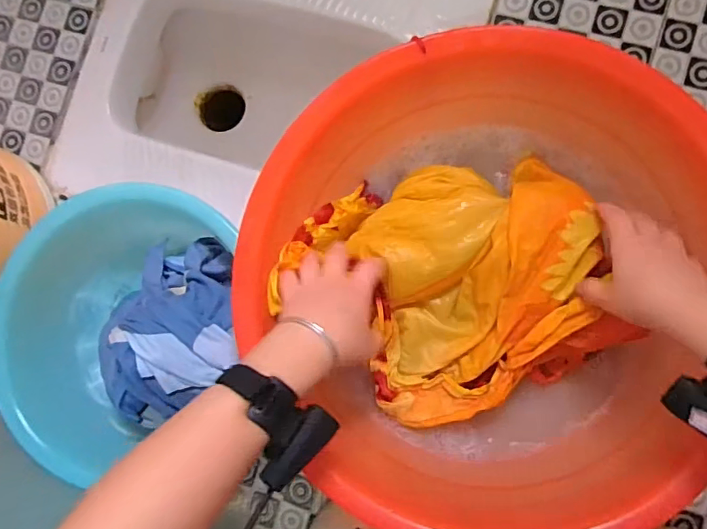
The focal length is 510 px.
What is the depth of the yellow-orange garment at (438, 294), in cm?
52.5
